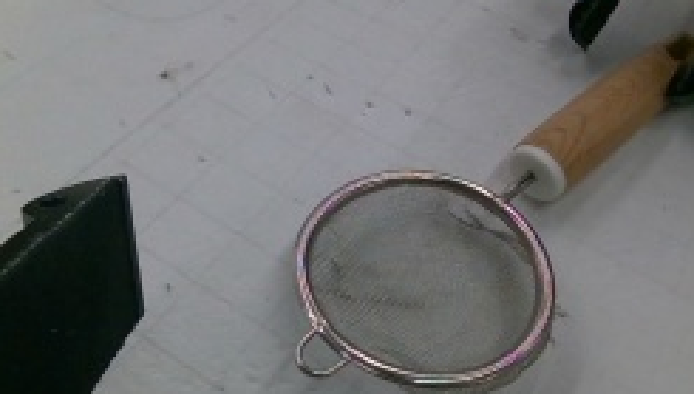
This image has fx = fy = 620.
Question: Quick one: the surface at (463, 103) nearer the lens than the surface at (397, 233)? (Y/N)
Answer: N

Question: Quick one: the surface at (349, 239) nearer the lens than the surface at (437, 389)? (Y/N)
Answer: N

Question: Quick one: the surface at (610, 168) nearer the lens than the surface at (304, 333)? (Y/N)
Answer: N

Question: What depth would a depth sensor at the camera report for the surface at (562, 12) in mm?
Answer: 278

Question: Distance between the surface at (463, 103) and the surface at (349, 239) please
Answer in mm.
Answer: 79

Question: Can you estimate how far the surface at (610, 168) is from the surface at (562, 12) in mm?
Answer: 98

Question: How far apart, point to point, are the surface at (304, 333) and the surface at (437, 389) in mm?
Answer: 38

